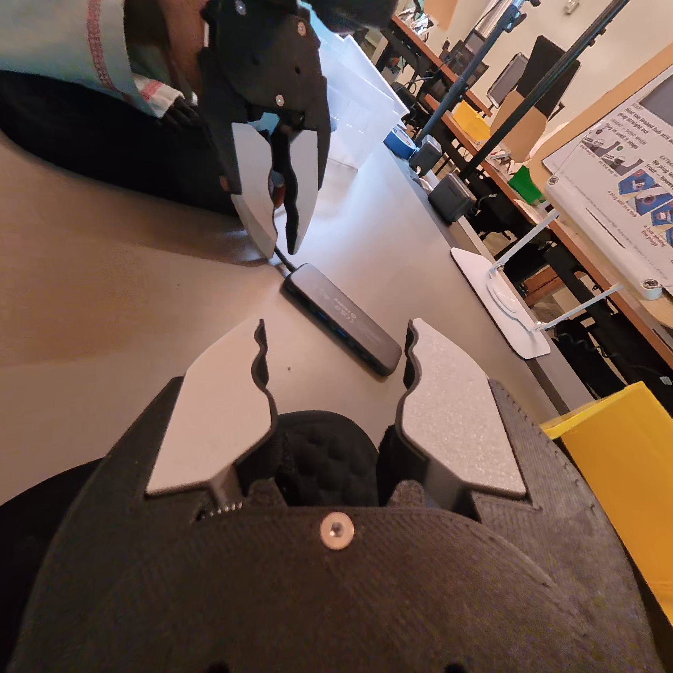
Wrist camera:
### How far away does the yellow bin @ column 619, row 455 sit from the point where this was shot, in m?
Around 0.309m

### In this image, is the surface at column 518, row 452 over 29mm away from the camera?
Yes

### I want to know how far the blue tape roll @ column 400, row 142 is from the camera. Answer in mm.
Around 625mm

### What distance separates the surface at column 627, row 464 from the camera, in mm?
Around 304mm

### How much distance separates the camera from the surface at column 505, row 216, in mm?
Around 1633mm

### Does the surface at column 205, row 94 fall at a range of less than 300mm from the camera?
Yes

